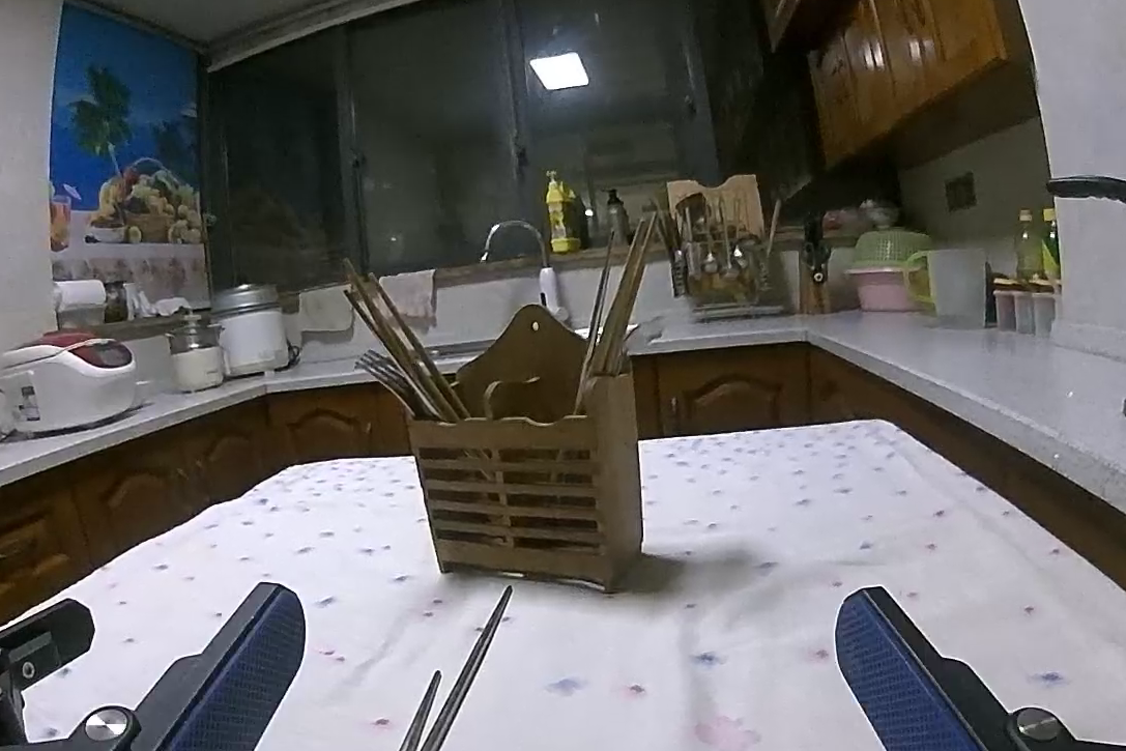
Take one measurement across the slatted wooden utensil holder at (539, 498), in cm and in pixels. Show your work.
True span: about 15.4 cm
Edges: (429, 521), (639, 476)
Apparent span = sqrt((639 - 429)^2 + (521 - 476)^2) = 215 px
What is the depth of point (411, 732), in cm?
26.6
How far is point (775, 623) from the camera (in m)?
0.325
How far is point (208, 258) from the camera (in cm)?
229.0
